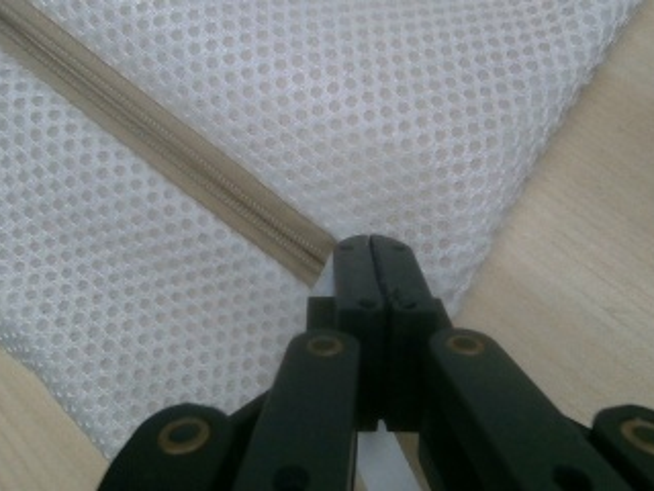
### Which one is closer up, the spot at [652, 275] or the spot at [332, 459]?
The spot at [332, 459].

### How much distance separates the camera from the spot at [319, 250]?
Around 97 mm.

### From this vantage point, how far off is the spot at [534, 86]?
Around 94 mm.

